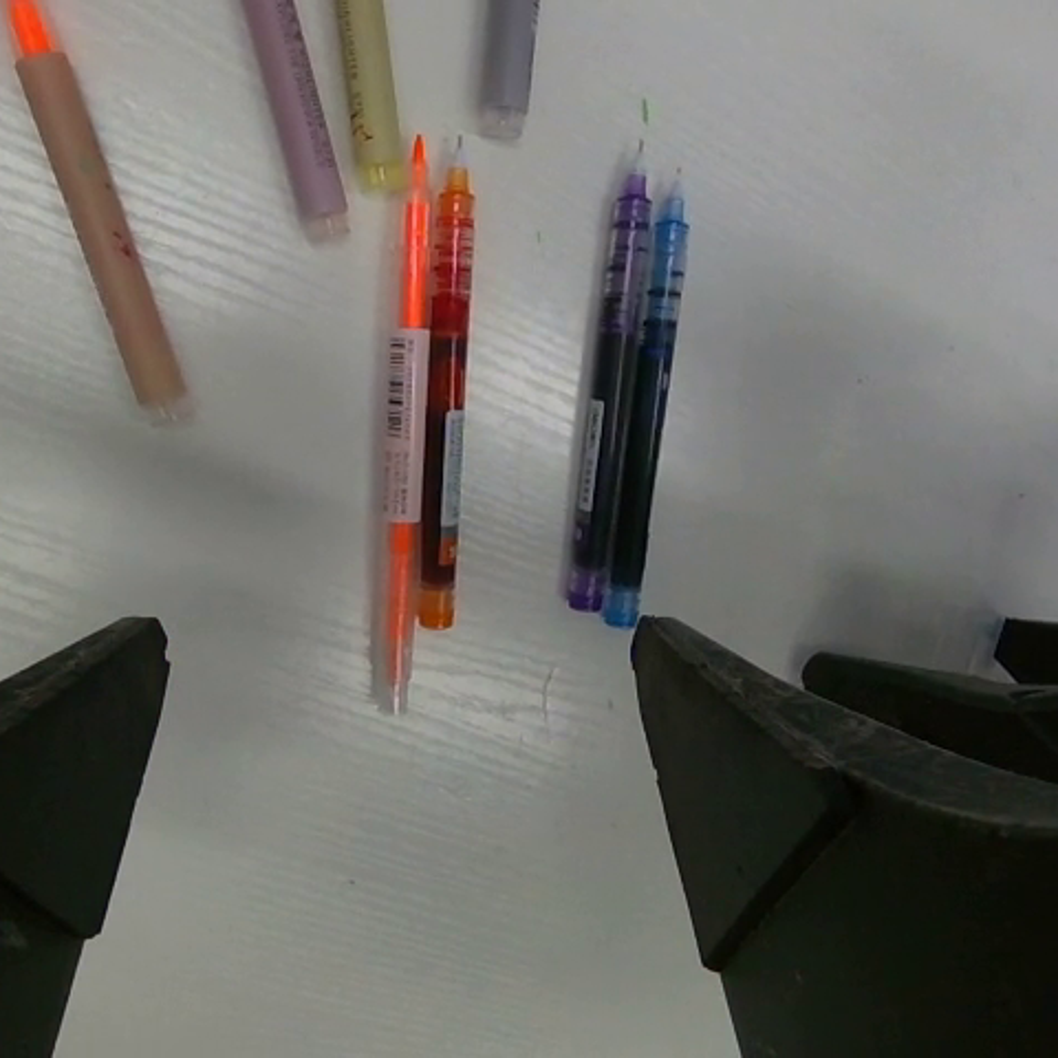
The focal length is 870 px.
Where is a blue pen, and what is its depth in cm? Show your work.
Pixel: (673, 232)
Opposite edges: (619, 627), (679, 186)
Span in pixels = sqrt((679 - 619)**2 + (627 - 186)**2) = 445 px
True span ~ 11.9 cm
Distance = focal length * true span / span in pixels = 870 * 11.9 / 445 = 23.3 cm
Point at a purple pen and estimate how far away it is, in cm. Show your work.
Pixel: (624, 285)
Opposite edges: (581, 608), (642, 145)
Span in pixels = sqrt((642 - 581)**2 + (608 - 145)**2) = 467 px
True span ~ 12.3 cm
Distance = focal length * true span / span in pixels = 870 * 12.3 / 467 = 22.9 cm
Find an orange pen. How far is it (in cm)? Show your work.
Pixel: (408, 375)
Opposite edges: (391, 710), (420, 138)
Span in pixels = sqrt((420 - 391)**2 + (710 - 138)**2) = 573 px
True span ~ 14.6 cm
Distance = focal length * true span / span in pixels = 870 * 14.6 / 573 = 22.2 cm
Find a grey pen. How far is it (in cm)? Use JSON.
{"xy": [510, 38], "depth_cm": 19.9}
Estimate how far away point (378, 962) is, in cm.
25.6
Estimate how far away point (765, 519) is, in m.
0.254
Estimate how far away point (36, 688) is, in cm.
10.9
